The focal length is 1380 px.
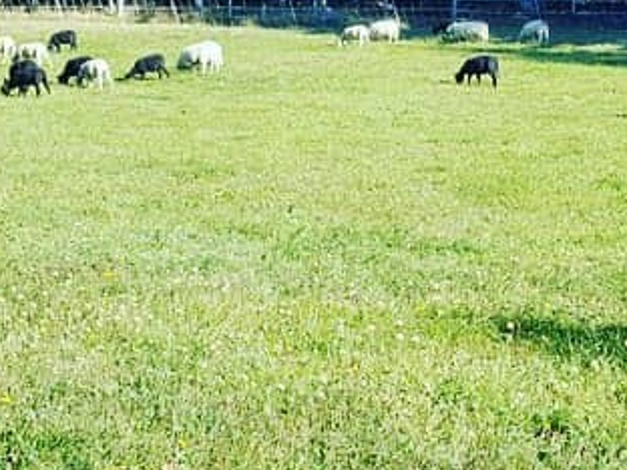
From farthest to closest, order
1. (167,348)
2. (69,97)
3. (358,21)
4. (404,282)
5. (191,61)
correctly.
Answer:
(358,21) > (191,61) > (69,97) > (404,282) > (167,348)

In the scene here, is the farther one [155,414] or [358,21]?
[358,21]

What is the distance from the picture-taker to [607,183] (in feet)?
49.8

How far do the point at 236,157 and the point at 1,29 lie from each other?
32.5m

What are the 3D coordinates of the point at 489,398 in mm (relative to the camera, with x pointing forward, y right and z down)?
(6930, 885, 821)

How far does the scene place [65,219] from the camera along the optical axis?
12834 millimetres

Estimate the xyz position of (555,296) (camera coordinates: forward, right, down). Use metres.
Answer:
(9.51, 1.67, 0.42)

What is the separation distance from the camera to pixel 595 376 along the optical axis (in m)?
7.36

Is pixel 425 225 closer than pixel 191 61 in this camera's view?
Yes

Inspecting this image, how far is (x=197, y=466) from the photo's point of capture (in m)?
6.02

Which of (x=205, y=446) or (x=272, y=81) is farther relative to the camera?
(x=272, y=81)

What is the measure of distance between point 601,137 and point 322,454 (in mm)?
14545

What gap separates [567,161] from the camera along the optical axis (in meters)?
17.2

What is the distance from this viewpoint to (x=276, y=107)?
2469 cm

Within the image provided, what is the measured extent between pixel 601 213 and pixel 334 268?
3686mm

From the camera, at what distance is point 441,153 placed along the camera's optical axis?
18083mm

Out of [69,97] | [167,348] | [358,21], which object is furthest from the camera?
[358,21]

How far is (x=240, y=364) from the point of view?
7.62m

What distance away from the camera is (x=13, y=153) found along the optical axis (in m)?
18.0

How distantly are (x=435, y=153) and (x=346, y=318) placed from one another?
9524 millimetres

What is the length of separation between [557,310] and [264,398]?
2774mm

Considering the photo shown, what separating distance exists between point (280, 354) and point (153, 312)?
1.39 m

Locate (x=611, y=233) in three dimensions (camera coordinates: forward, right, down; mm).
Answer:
(12059, 2622, -9)
